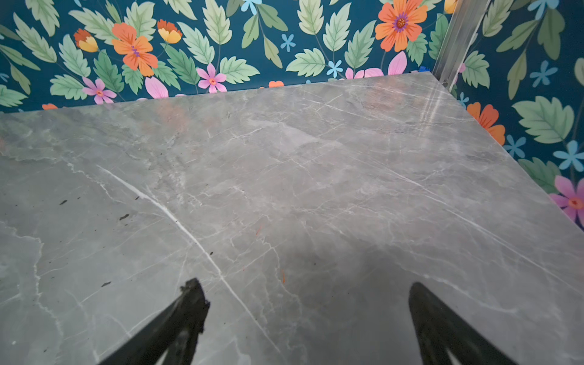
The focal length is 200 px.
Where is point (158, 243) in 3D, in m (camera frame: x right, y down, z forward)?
(-0.148, 0.064, 0.207)

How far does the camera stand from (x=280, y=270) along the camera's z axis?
0.592ft

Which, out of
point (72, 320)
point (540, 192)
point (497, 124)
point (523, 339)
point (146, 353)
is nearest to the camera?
point (146, 353)

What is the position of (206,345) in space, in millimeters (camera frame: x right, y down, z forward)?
(-72, 116, 150)

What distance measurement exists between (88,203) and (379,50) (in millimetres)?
501

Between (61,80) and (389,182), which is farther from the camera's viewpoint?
(61,80)

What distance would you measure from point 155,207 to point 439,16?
0.519 m

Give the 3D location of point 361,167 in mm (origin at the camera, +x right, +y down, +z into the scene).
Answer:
(69, -9, 250)

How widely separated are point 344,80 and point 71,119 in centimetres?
52.0

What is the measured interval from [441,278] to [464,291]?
16 mm

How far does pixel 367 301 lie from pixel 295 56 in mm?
396

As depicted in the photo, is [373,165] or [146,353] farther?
[373,165]

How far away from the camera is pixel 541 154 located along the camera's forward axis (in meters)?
0.265

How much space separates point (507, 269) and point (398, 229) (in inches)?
3.35

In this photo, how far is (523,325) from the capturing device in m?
0.145

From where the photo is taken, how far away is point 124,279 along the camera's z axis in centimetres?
18.7

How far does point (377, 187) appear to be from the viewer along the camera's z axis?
23.1 cm

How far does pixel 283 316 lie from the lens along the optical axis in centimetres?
15.7

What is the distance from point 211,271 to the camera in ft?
0.607

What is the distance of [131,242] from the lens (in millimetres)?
210

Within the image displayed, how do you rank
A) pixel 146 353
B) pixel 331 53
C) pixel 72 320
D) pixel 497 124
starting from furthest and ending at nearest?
1. pixel 331 53
2. pixel 497 124
3. pixel 72 320
4. pixel 146 353

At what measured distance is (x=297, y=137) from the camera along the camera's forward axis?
298 millimetres

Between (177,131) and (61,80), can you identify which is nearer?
(177,131)
